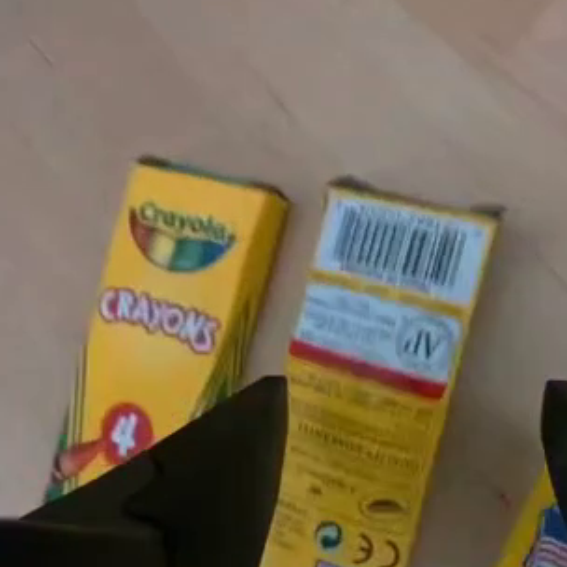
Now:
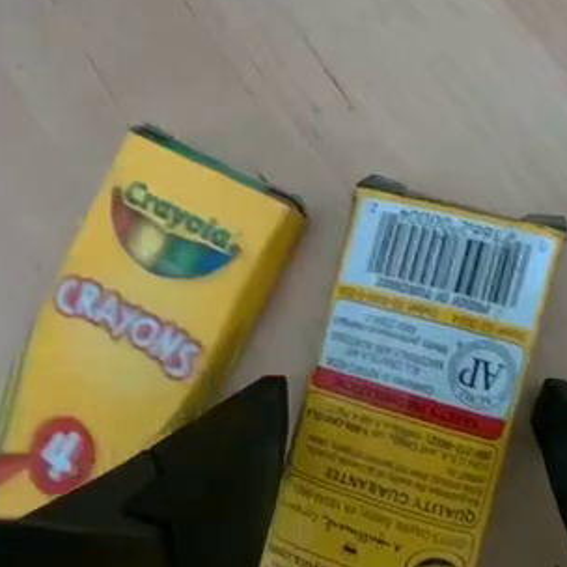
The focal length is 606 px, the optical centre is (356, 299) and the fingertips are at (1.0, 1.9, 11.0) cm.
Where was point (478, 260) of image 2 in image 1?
[421, 247]
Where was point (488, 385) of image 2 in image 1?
[429, 353]
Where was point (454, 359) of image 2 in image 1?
[400, 331]
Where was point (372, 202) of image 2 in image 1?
[338, 200]
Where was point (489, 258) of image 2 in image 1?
[431, 245]
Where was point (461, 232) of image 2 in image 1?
[408, 223]
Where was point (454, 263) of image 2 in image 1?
[401, 250]
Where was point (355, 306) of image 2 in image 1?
[323, 288]
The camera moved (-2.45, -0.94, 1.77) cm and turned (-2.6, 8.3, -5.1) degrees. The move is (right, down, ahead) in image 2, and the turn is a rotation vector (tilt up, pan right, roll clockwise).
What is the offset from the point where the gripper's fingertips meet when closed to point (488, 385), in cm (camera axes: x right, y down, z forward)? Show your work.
Match in image 1: (429, 353)
Lens distortion: small
Without the rotation = (429, 353) rotated by (2.6, -8.3, 5.1) degrees = (337, 327)
Shift in x = 337 − 488 = -151 px
Pixels from centre = 337 − 356 = -19 px
Depth = (focal length × move right − pixels from centre × move ahead) / shift = (606 × (-2.45) − (-19) × 1.77) / (-151) = (-1484.7 − (-33.63)) / (-151) = -1451.07 / (-151) = 9.6 cm
Right of the camera = (x − centre x) × depth / focal length = (488 − 356) × 9.6 / 606 = 2.1 cm
Down from the camera = (y − centre y) × depth / focal length = (385 − 299) × 9.6 / 606 = 1.4 cm
Offset = (right, down, depth) − fingertips = (2.1, 1.4, 9.6) − (1.0, 1.9, 11.0) = (1.1, -0.5, -1.4) cm
Between the fingers? yes
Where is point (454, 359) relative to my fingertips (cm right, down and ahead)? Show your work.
Match in image 1: (400, 331)
Lens distortion: small
Without the rotation = (400, 331) rotated by (2.6, -8.3, 5.1) degrees = (310, 303)
Shift in x = 310 − 454 = -144 px
Pixels from centre = 310 − 356 = -46 px
Depth = (focal length × move right − pixels from centre × move ahead) / shift = (606 × (-2.45) − (-46) × 1.77) / (-144) = (-1484.7 − (-81.42)) / (-144) = -1403.28 / (-144) = 9.7 cm
Right of the camera = (x − centre x) × depth / focal length = (454 − 356) × 9.7 / 606 = 1.6 cm
Down from the camera = (y − centre y) × depth / focal length = (359 − 299) × 9.7 / 606 = 1.0 cm
Offset = (right, down, depth) − fingertips = (1.6, 1.0, 9.7) − (1.0, 1.9, 11.0) = (0.6, -0.9, -1.3) cm
Between the fingers? maybe
